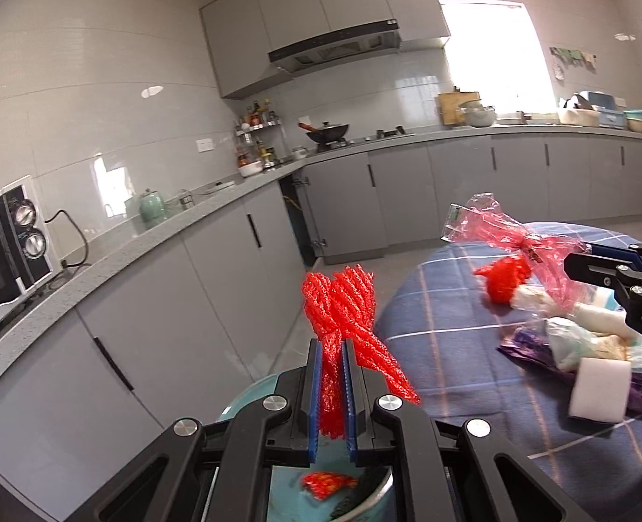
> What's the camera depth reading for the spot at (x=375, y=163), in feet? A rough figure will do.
~6 feet
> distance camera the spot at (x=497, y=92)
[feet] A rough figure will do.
~6 feet
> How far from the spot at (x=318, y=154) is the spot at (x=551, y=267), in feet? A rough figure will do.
~6 feet
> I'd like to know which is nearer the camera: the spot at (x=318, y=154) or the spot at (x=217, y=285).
the spot at (x=217, y=285)
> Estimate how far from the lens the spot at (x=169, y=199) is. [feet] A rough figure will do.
~5 feet
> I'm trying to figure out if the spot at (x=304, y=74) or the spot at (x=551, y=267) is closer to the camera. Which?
the spot at (x=551, y=267)
